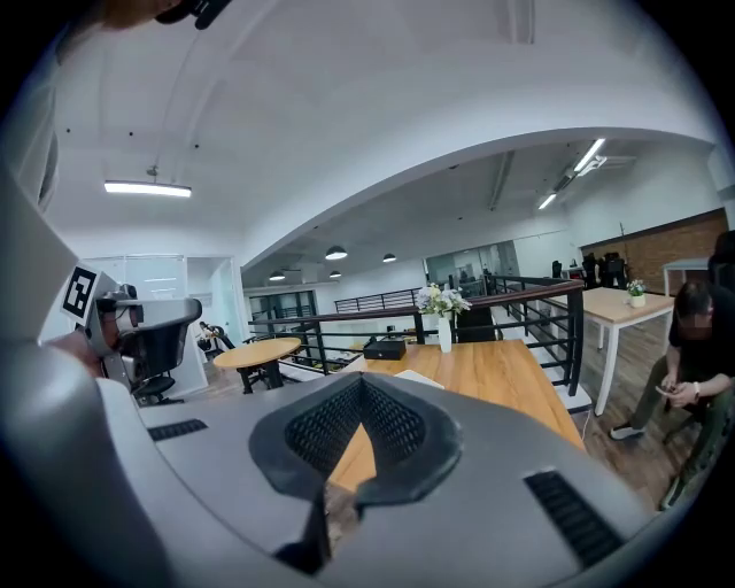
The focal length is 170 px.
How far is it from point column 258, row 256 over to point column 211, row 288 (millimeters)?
3628
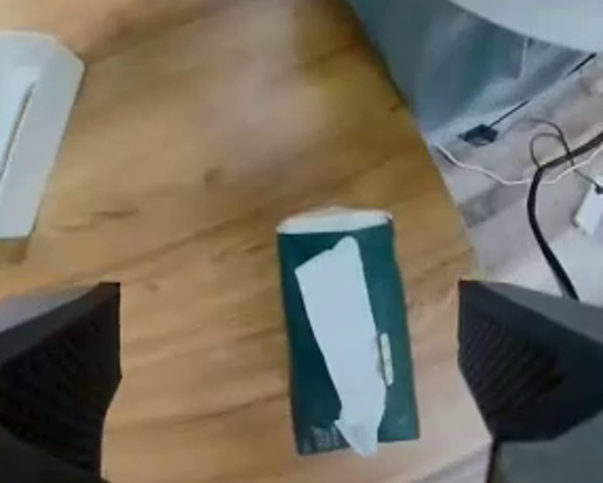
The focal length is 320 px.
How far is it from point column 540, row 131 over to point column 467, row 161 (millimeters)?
342
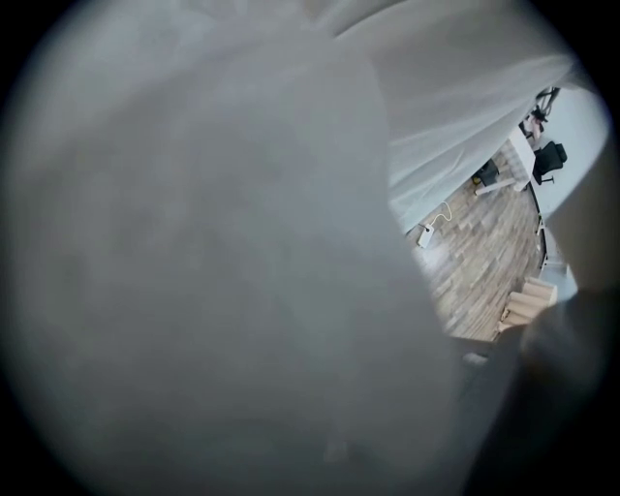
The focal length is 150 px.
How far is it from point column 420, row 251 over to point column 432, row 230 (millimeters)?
250
